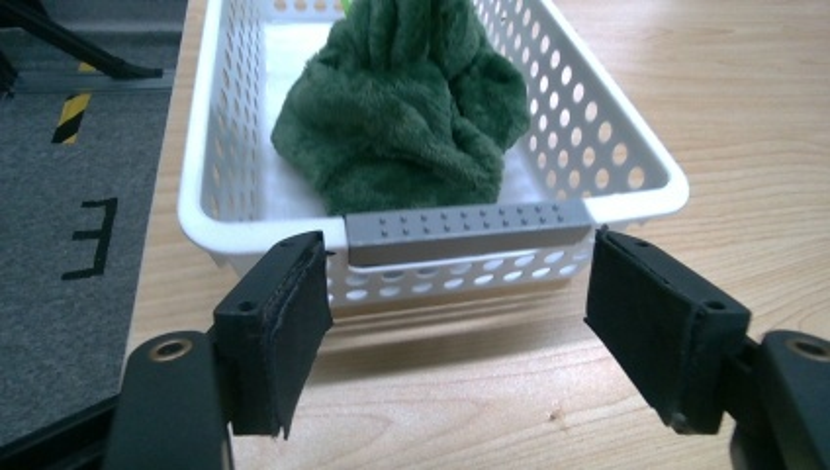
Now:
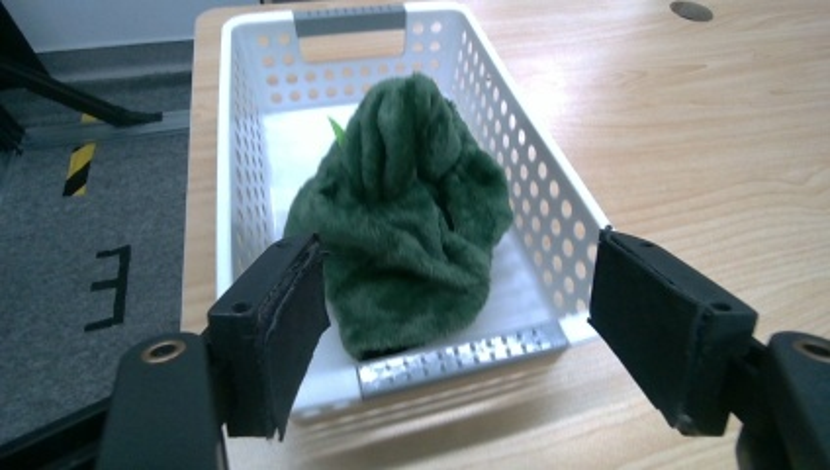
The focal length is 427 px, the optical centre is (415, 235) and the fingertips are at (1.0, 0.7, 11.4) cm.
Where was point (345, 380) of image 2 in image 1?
[329, 229]
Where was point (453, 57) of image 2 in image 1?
out of view
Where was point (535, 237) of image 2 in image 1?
[550, 155]
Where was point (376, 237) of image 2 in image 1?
[379, 103]
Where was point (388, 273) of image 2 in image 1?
[388, 159]
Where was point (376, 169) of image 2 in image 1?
[385, 35]
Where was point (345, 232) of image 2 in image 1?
[344, 95]
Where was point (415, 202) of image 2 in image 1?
[426, 74]
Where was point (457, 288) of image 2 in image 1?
[464, 179]
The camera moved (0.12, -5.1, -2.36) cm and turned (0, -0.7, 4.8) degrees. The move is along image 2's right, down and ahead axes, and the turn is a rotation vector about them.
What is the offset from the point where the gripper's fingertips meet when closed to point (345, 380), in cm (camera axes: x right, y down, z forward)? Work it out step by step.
Same point in image 1: (329, 229)
Lens distortion: small
Corrected for the turn = (329, 229) rotated by (0, 0.7, -4.8) degrees = (334, 236)
Disparity in y = 236 - 380 = -144 px
Pixels from centre = 236 - 235 = 1 px
Depth = (focal length * move down - pixels from centre * move ahead) / disparity = (427 * (-5.1) - 1 * (-2.36)) / (-144) = (-2177.7 - (-2.36)) / (-144) = -2175.34 / (-144) = 15.1 cm
Right of the camera = (x - centre x) * depth / focal length = (345 - 415) * 15.1 / 427 = -2.5 cm
Down from the camera = (y - centre y) * depth / focal length = (380 - 235) * 15.1 / 427 = 5.1 cm
From the fingertips = (right, down, depth) - fingertips = (-2.5, 5.1, 15.1) - (1.0, 0.7, 11.4) = (-3.5, 4.4, 3.7) cm
Between the fingers? no
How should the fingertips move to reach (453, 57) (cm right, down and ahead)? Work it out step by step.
Same point in image 1: out of view, so can't triangulate
Depth ≈ 33.3 cm
Right of the camera = (x - centre x) * depth / focal length = (453 - 415) * 33.3 / 427 = 3.0 cm
Down from the camera = (y - centre y) * depth / focal length = (57 - 235) * 33.3 / 427 = -13.9 cm
From the fingertips = (right, down, depth) - fingertips = (3.0, -13.9, 33.3) - (1.0, 0.7, 11.4) = (2.0, -14.6, 21.9) cm
Between the fingers? no
